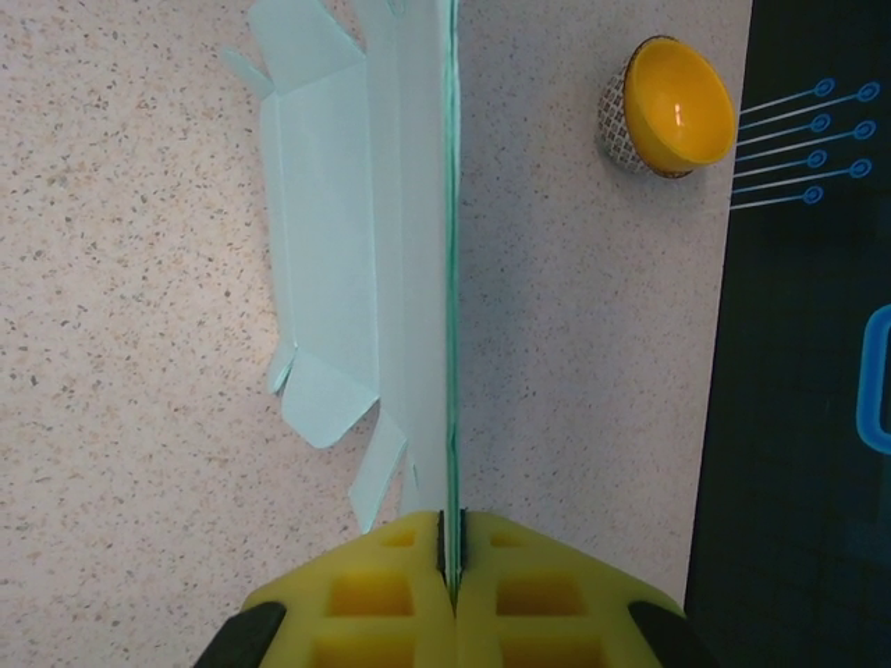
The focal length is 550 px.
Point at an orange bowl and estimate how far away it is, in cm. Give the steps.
Location: (675, 105)
Edge pixels: (651, 40), (699, 167)
Apparent size = sqrt((699 - 651)**2 + (167 - 40)**2) = 136 px
Real size ~ 11.3 cm
Distance = focal length * real size / apparent size = 550 * 11.3 / 136 = 45.7 cm
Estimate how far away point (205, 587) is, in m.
0.340
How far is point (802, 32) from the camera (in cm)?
56.9
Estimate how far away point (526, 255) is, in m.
0.463
